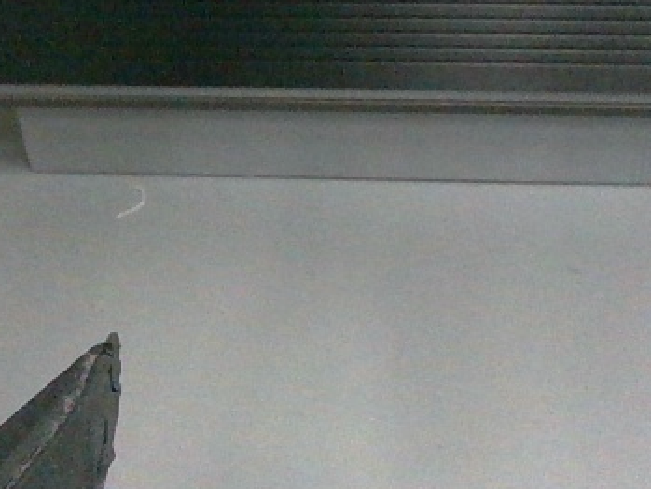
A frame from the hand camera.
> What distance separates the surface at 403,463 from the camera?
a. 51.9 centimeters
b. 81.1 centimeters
b
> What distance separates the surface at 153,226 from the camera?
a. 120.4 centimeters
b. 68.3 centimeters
a
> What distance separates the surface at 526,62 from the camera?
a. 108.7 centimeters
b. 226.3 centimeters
a
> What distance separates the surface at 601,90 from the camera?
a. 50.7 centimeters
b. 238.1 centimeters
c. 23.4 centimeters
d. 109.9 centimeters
d
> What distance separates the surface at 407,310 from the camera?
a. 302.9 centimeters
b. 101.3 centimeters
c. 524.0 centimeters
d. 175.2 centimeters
b
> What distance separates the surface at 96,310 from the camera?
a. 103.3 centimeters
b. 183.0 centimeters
a
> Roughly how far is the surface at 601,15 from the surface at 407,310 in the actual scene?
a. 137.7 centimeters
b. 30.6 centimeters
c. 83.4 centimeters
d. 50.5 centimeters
d
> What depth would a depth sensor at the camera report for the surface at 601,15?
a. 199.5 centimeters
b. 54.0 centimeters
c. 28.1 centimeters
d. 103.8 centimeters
d
